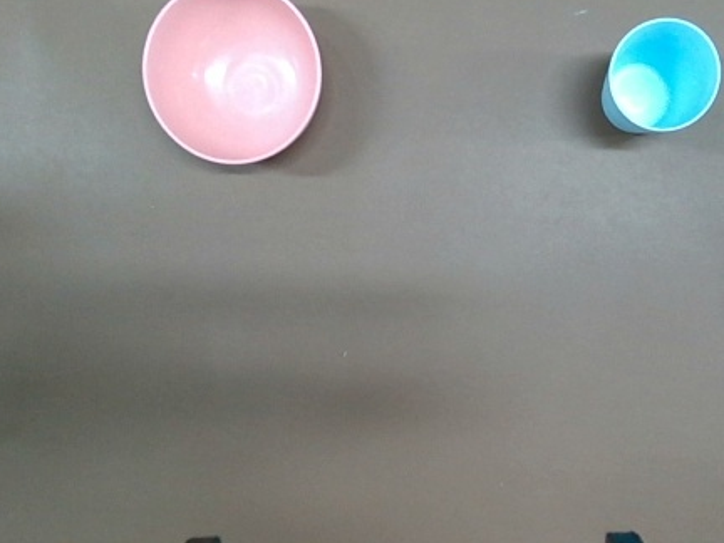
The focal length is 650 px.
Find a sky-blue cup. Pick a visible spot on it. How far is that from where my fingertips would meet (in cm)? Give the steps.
Where the fingertips would meet: at (417, 542), depth ≈ 16.4 cm
Sky-blue cup: at (662, 81), depth ≈ 51.5 cm
Forward = object depth - fingertip depth = 51.5 - 16.4 = 35.1 cm
Right of the fingertips ≈ 17.3 cm
Down from the fingertips ≈ -23.9 cm
Distance = √(forward² + right² + down²) = √(35.1² + 17.3² + (-23.9)²) = 45.9 cm
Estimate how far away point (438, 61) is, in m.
0.524
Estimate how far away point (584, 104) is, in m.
0.525
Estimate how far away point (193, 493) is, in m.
0.581
